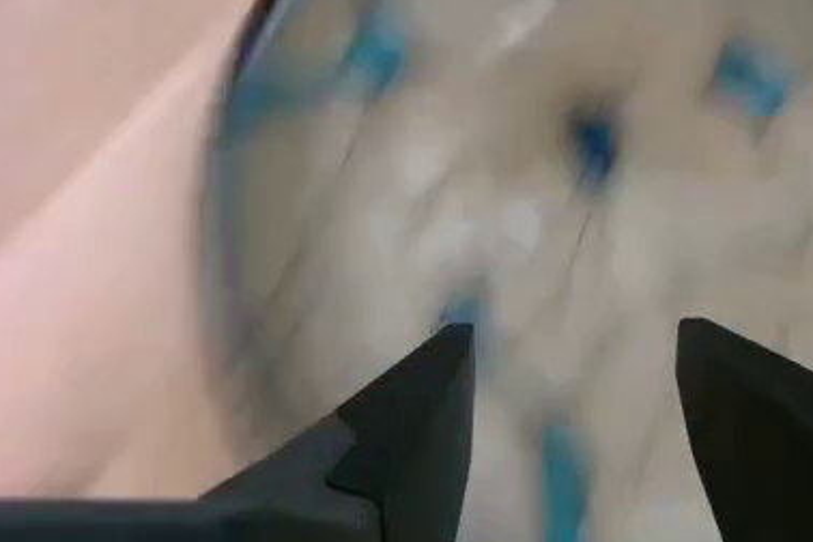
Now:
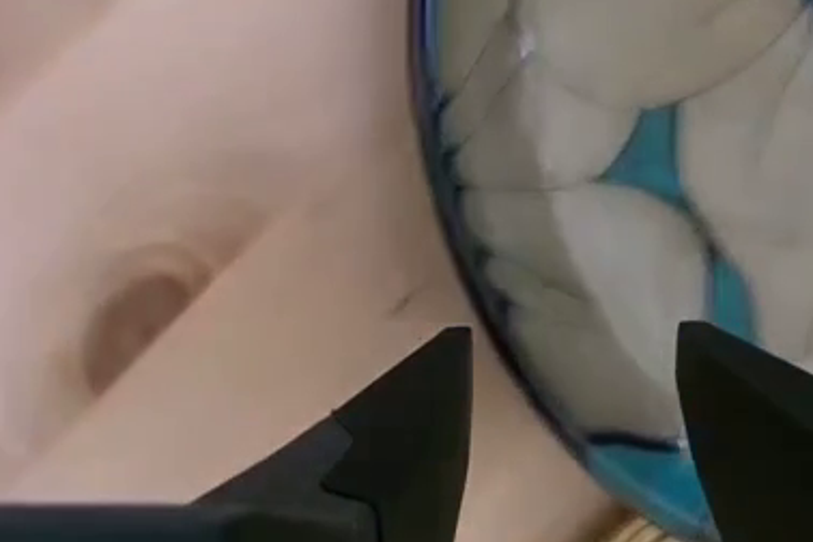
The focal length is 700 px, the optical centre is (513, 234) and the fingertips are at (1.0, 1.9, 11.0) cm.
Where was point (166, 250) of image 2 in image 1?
[38, 475]
